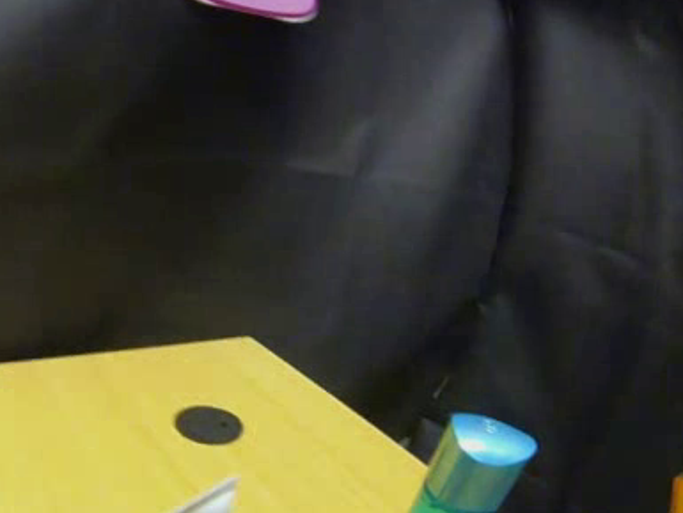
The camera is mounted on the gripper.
Any table in view? Return a boolean.
Answer: True
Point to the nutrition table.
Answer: Nutrition table not visible.
Let me know the depth of the point at (192,123).
Answer: 44.4 cm.
